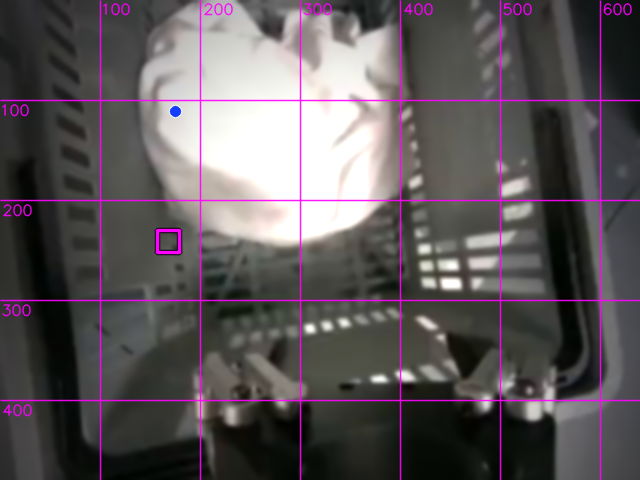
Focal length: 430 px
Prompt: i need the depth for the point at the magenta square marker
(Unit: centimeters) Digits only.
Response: 38.4

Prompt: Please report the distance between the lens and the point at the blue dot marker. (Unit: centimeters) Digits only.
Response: 33.9

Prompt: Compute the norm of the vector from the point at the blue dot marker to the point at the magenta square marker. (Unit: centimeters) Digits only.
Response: 11.2

